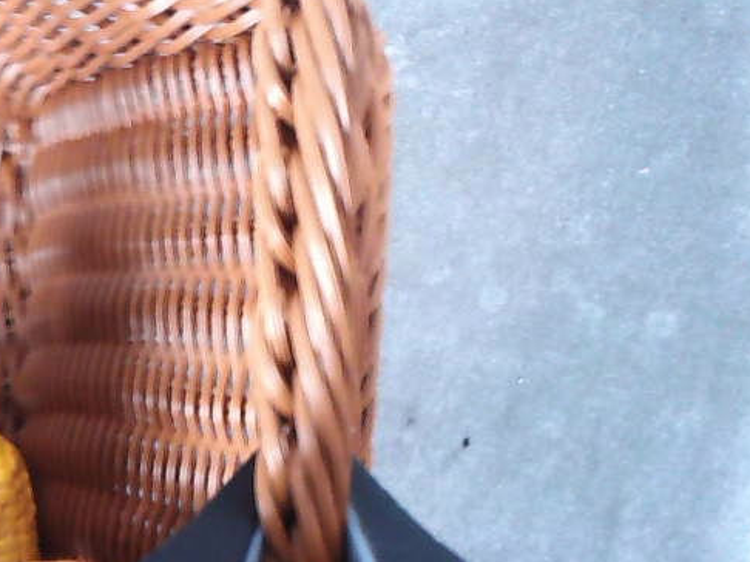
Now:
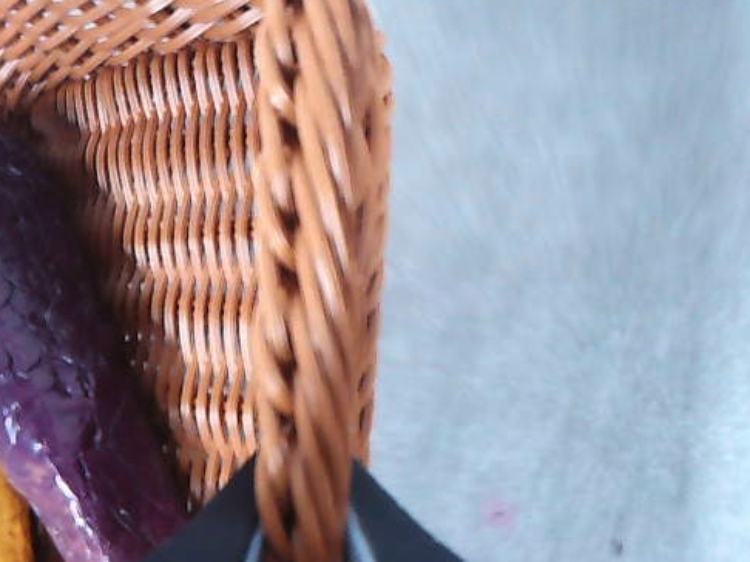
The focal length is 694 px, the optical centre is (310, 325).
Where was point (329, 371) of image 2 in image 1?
moved
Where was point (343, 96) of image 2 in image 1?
moved
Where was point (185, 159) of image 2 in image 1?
moved
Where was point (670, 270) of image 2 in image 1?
out of view
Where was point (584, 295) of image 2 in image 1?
out of view
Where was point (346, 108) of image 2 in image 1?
moved
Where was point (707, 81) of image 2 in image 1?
out of view
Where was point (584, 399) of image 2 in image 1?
out of view
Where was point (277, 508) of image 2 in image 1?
on the gripper
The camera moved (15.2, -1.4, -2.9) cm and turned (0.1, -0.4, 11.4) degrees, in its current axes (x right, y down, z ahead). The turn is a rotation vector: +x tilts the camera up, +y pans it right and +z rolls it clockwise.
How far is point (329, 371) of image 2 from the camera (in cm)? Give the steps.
Same point in image 1: it moved, so can't triangulate
Estimated depth: about 9.7 cm
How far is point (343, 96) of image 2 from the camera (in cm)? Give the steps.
Same point in image 1: it moved, so can't triangulate
Estimated depth: about 9.7 cm
